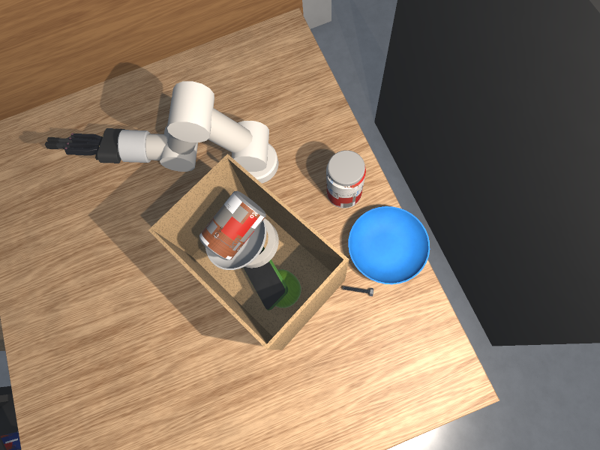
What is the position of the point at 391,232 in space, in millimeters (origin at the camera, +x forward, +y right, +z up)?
(922, 205, -16)

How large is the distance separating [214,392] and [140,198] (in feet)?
1.590

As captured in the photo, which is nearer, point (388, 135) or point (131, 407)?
point (131, 407)

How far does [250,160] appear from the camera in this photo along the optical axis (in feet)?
2.888

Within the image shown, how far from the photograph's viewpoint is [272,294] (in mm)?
812

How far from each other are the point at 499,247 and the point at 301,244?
27.65 inches

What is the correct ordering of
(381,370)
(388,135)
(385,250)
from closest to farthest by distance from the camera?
(381,370), (385,250), (388,135)

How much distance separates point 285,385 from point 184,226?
38.6 cm

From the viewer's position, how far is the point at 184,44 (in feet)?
3.597

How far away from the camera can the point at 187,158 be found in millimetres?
930

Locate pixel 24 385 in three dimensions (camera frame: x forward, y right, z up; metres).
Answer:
(0.886, -0.595, -0.347)

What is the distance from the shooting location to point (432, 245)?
176.5 cm

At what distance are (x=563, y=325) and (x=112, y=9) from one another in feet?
4.490

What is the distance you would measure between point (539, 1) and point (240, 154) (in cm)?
63.8

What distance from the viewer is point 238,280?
916 mm

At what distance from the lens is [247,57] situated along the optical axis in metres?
1.095

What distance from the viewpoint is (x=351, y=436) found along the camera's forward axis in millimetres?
811

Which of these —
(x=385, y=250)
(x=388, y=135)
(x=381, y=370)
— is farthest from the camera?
(x=388, y=135)

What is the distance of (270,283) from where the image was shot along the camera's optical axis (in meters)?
0.816

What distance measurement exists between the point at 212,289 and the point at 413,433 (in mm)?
489

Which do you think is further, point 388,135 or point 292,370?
point 388,135

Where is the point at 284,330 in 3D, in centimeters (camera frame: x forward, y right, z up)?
(66.6, -2.5, -17.1)

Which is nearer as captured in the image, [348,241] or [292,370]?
[292,370]
